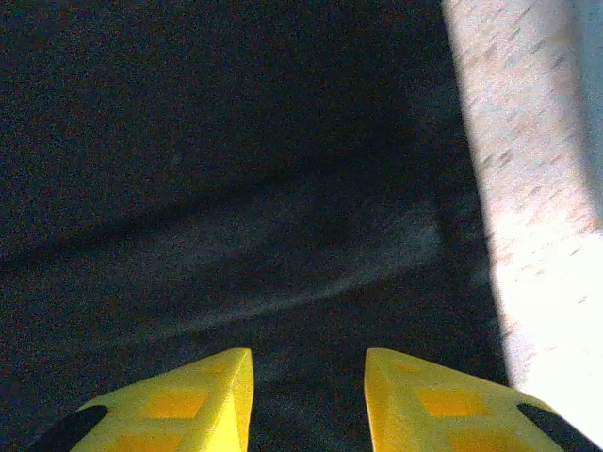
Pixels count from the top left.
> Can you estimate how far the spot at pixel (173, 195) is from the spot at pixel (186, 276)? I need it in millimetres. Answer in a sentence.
distance from the spot at pixel (186, 276) to the spot at pixel (173, 195) is roughly 31 mm
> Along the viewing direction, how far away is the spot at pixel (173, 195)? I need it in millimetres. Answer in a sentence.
The spot at pixel (173, 195) sits 138 mm from the camera.
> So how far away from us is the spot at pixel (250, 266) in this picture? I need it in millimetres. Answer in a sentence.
The spot at pixel (250, 266) lies at roughly 139 mm from the camera.
